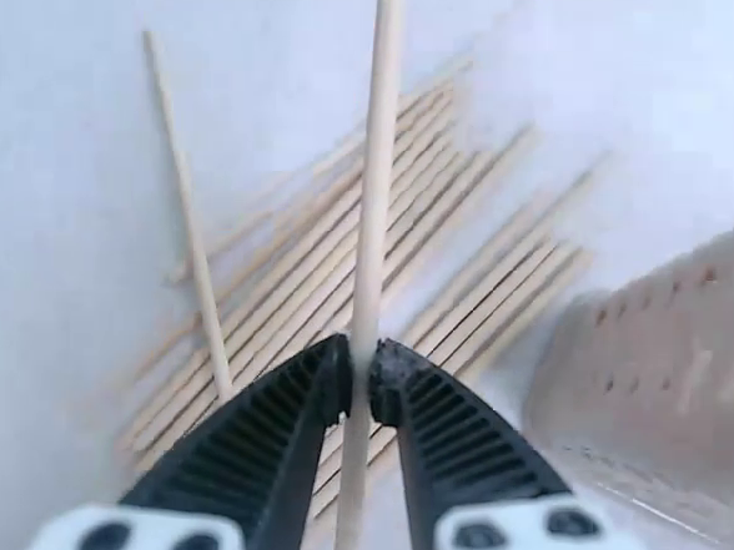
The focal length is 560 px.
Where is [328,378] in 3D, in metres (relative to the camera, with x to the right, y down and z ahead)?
(-0.008, 0.022, 0.122)

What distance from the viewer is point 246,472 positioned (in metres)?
0.091

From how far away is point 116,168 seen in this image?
0.230 metres

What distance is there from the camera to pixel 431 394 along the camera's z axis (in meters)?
0.111

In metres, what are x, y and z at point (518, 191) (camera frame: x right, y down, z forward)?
(0.062, -0.034, 0.227)

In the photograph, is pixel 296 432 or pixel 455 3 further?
pixel 455 3

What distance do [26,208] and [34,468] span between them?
10.0 cm

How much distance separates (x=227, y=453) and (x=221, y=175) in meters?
0.156

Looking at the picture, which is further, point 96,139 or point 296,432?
point 96,139

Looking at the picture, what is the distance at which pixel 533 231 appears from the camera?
0.223 meters

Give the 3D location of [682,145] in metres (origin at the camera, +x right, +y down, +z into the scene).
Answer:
(0.130, -0.054, 0.229)

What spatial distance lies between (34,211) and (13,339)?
0.167ft

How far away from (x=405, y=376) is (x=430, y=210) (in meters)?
0.117

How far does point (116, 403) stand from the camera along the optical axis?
21.4 cm

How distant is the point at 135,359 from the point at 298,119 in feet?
0.376

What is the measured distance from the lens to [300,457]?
0.103 metres

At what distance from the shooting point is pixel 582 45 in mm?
236

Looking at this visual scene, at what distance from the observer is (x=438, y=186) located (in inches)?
8.94

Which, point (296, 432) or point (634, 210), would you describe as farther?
point (634, 210)

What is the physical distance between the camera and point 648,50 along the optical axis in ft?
0.772

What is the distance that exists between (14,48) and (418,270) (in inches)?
7.56
